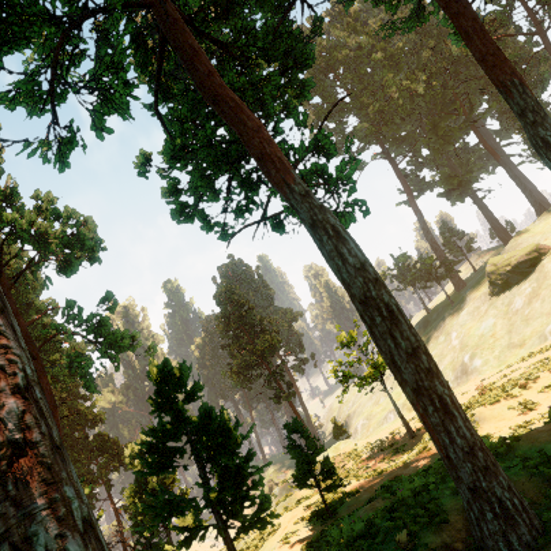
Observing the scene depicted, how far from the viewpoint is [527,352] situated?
35.9 metres

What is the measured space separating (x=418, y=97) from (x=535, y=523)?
66987 millimetres

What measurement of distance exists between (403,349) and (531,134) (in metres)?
7.74

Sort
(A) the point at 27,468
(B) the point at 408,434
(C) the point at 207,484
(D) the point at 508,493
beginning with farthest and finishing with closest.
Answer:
1. (B) the point at 408,434
2. (C) the point at 207,484
3. (D) the point at 508,493
4. (A) the point at 27,468

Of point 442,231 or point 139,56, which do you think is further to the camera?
point 442,231

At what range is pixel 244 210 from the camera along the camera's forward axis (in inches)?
781

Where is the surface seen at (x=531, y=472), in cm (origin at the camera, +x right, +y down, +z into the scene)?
(499, 393, 943)

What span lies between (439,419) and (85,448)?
41.8 m

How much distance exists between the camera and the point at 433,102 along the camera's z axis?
2727 inches

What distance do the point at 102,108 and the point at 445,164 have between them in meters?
68.0

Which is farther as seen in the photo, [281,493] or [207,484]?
[281,493]

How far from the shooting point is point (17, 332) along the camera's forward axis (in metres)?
1.84

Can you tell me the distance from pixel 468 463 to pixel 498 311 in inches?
1630

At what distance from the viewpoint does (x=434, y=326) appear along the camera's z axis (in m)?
59.7

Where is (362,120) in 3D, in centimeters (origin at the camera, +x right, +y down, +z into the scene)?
(1249, -2333, 6867)

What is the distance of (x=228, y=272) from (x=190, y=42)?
227 feet

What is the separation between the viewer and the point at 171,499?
9765mm

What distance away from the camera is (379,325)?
8.28 metres

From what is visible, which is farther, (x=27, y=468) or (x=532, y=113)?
(x=532, y=113)

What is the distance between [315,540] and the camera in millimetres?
13674

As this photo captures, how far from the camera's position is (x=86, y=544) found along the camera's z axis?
4.99 feet

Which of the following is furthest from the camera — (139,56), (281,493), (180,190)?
(281,493)

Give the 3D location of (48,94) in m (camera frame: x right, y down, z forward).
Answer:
(-4.97, -3.94, 8.97)
